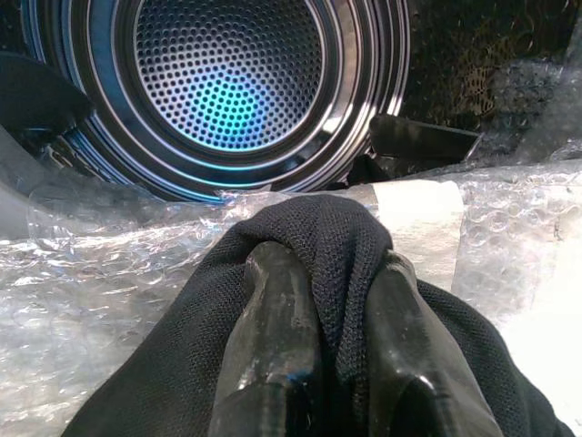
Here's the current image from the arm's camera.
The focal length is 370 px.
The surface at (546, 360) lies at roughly fifteen centimetres from the camera.
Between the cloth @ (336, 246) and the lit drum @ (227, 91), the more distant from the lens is the lit drum.
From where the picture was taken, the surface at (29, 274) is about twelve centimetres away.
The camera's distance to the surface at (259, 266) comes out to eight centimetres.
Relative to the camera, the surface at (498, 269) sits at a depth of fourteen centimetres.
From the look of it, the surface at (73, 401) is twelve centimetres from the camera.
